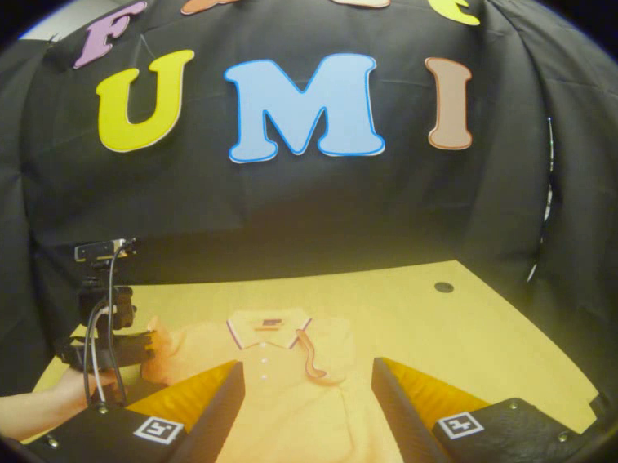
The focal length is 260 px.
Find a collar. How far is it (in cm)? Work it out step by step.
Location: (255, 326)
Opposite edges: (228, 329), (303, 329)
Size in the image = 303 − 228 = 75 px
Actual size ≈ 15.2 cm
Distance from the camera = focal length × actual size ÷ size in the image = 260 × 15.2 ÷ 75 = 52.7 cm
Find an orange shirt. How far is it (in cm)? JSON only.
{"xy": [295, 416], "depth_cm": 30.9}
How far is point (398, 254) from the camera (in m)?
0.709
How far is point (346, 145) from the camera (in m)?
0.538
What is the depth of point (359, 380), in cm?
37.0
